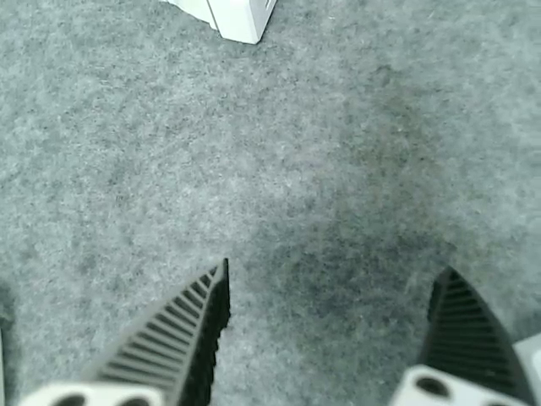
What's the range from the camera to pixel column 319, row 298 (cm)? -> 13.8
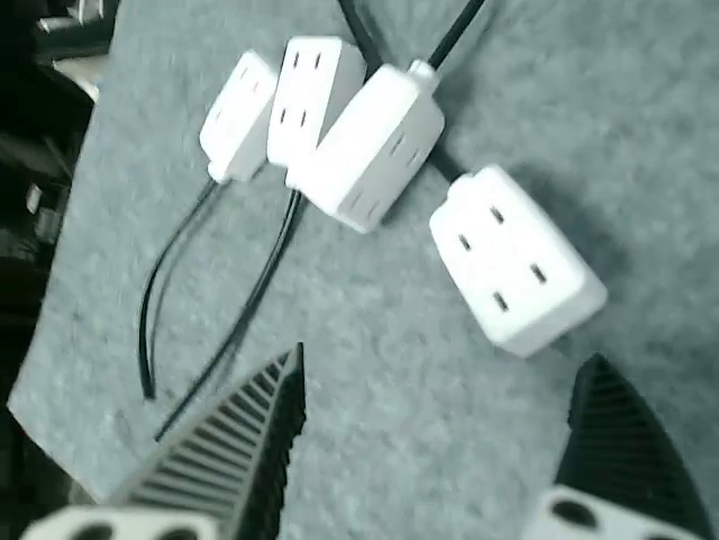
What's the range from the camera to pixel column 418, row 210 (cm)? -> 18.2
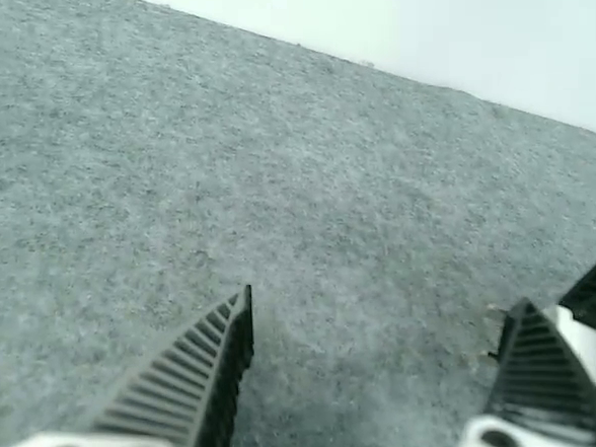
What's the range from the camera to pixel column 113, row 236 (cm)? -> 18.2
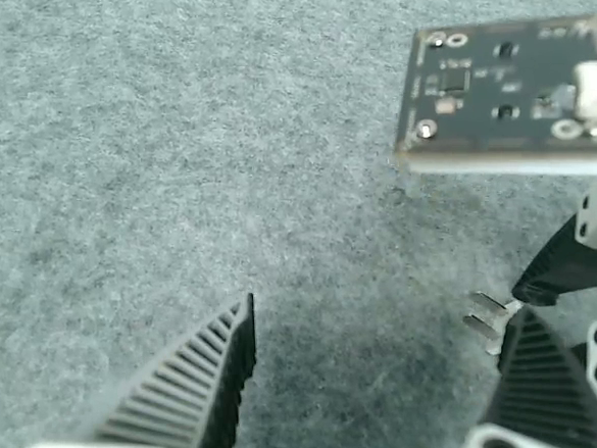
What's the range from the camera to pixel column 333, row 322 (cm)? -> 15.9
